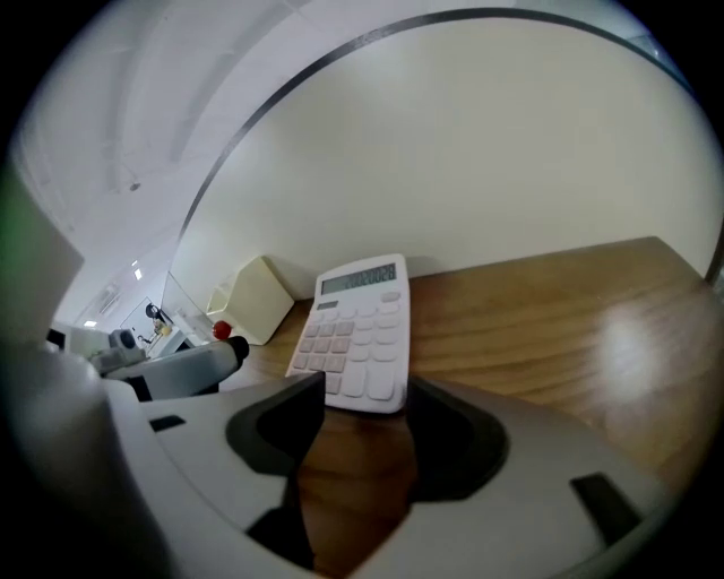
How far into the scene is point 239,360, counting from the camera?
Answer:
10.0 cm
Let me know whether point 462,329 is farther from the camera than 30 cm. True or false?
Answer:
False
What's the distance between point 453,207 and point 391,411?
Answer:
18.2 cm
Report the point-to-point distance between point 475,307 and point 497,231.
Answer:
8.4 cm
